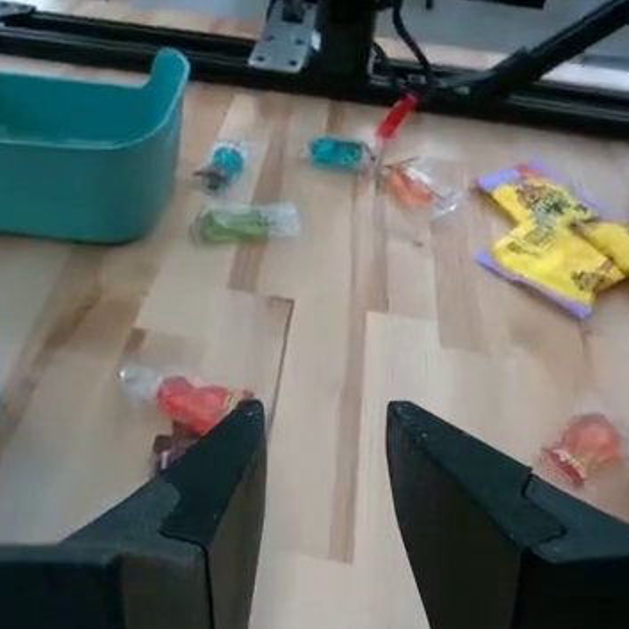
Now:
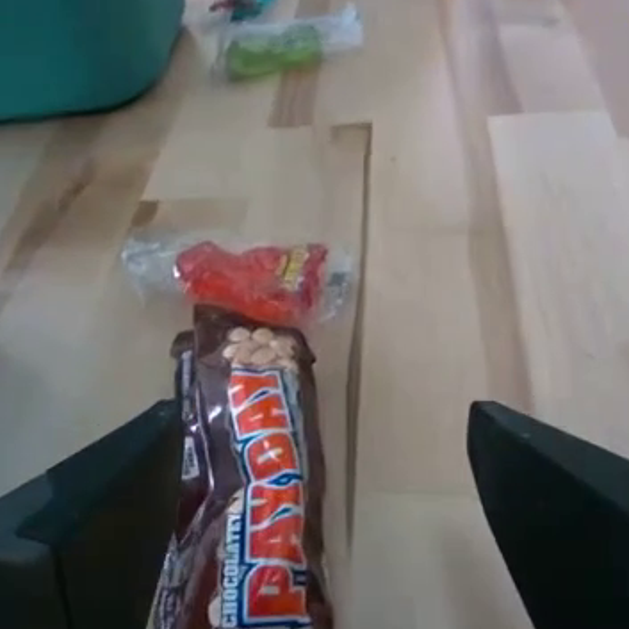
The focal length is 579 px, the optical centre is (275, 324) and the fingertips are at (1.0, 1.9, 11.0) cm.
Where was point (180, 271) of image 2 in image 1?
[162, 394]
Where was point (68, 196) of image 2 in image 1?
[80, 312]
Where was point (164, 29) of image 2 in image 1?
[163, 195]
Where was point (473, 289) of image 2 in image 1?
[335, 435]
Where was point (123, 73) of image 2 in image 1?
[129, 222]
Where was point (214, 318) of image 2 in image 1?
[183, 433]
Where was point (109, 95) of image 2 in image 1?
[115, 234]
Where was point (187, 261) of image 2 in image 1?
[167, 388]
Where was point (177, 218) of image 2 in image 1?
[158, 347]
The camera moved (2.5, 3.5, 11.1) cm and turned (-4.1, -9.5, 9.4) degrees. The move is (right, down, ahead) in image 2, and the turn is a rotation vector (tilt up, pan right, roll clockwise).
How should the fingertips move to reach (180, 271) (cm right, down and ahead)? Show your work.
Match in image 1: (162, 394)
Lens distortion: small
Without the rotation = (162, 394) rotated by (4.1, 9.5, -9.4) degrees = (269, 361)
Parallax in y = 361 − 271 = 90 px
Pixels from centre = 361 − 324 = 37 px
Depth = (focal length × move down − pixels from centre × move ahead) / parallax = (579 × 3.5 − 37 × 11.1) / 90 = (2026.5 − 410.7) / 90 = 1615.8 / 90 = 18.0 cm
Right of the camera = (x − centre x) × depth / focal length = (180 − 275) × 18.0 / 579 = -3.0 cm
Down from the camera = (y − centre y) × depth / focal length = (271 − 324) × 18.0 / 579 = -1.6 cm
Offset = (right, down, depth) − fingertips = (-3.0, -1.6, 18.0) − (1.0, 1.9, 11.0) = (-4.0, -3.5, 7.0) cm
Between the fingers? no
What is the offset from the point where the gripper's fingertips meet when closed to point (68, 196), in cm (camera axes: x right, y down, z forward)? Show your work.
Match in image 1: (80, 312)
Lens distortion: small
Without the rotation = (80, 312) rotated by (4.1, 9.5, -9.4) degrees = (179, 295)
Parallax in x = 179 − 68 = 111 px
Pixels from centre = 179 − 275 = -96 px
Depth = (focal length × move right − pixels from centre × move ahead) / parallax = (579 × 2.5 − (-96) × 11.1) / 111 = (1447.5 − (-1065.6)) / 111 = 2513.1 / 111 = 22.6 cm
Right of the camera = (x − centre x) × depth / focal length = (68 − 275) × 22.6 / 579 = -8.1 cm
Down from the camera = (y − centre y) × depth / focal length = (196 − 324) × 22.6 / 579 = -5.0 cm
Offset = (right, down, depth) − fingertips = (-8.1, -5.0, 22.6) − (1.0, 1.9, 11.0) = (-9.1, -6.9, 11.6) cm
Between the fingers? no
